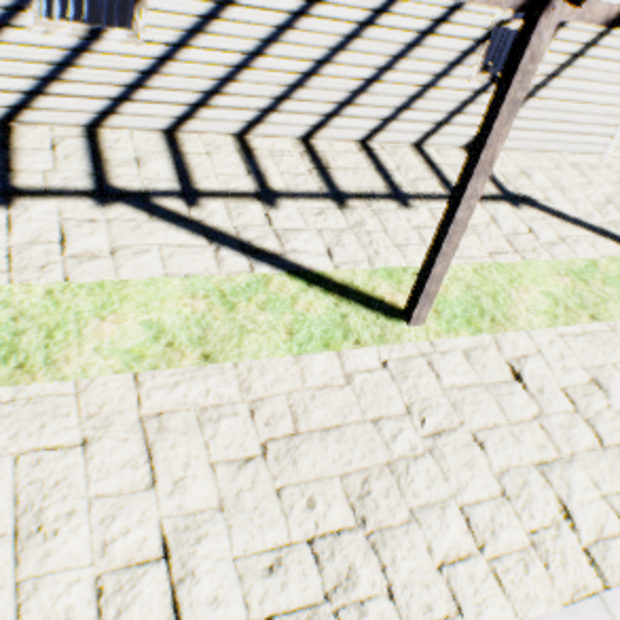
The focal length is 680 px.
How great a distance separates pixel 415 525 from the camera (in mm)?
4633

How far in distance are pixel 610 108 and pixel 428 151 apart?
307 centimetres

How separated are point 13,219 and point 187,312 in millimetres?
1736

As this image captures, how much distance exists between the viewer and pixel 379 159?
8225 mm

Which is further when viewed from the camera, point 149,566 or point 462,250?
point 462,250

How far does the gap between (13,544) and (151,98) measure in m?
4.74

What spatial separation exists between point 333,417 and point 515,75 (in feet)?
9.20

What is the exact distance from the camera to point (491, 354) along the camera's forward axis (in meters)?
6.04

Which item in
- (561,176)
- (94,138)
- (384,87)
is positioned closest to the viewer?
(94,138)

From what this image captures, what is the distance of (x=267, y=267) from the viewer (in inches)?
246

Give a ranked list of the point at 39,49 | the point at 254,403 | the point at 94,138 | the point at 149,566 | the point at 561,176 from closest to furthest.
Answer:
the point at 149,566 → the point at 254,403 → the point at 39,49 → the point at 94,138 → the point at 561,176

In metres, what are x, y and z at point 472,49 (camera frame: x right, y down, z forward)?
(2.03, -3.24, 7.94)

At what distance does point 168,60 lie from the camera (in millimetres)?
6978

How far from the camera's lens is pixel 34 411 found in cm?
469

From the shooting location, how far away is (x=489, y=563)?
14.9ft

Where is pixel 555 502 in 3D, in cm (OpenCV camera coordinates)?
(184, 141, 500)

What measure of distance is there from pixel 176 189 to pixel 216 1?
1936mm

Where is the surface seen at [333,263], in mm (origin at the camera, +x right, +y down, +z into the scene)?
(251, -470, 6502)

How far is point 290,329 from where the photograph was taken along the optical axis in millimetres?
5743

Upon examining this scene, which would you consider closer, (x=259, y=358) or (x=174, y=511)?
(x=174, y=511)

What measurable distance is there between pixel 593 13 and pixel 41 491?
468 centimetres

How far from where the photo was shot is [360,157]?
321 inches

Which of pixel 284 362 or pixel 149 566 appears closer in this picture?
pixel 149 566
